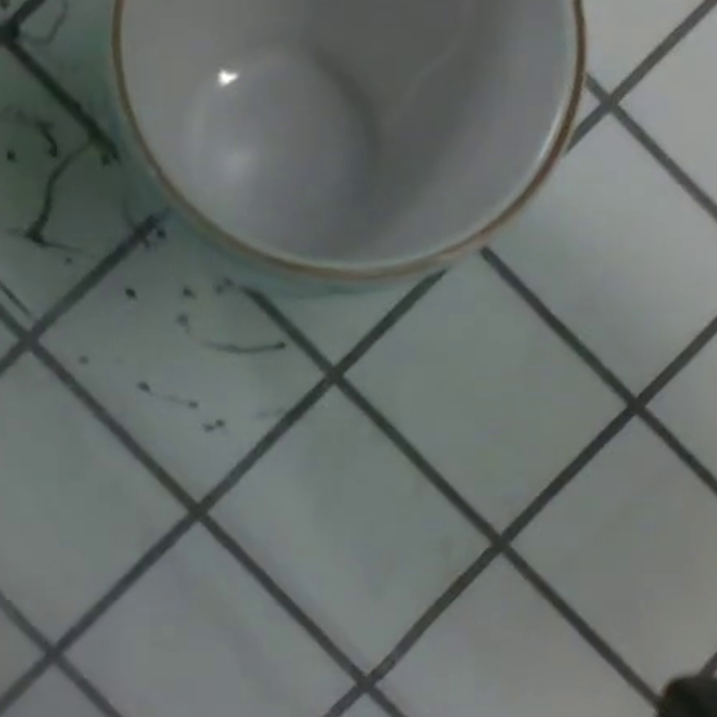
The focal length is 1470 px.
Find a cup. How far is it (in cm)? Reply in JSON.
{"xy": [351, 18], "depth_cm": 28.1}
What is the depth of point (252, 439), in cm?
29.6
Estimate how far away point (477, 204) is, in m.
0.241
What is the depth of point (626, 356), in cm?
30.4
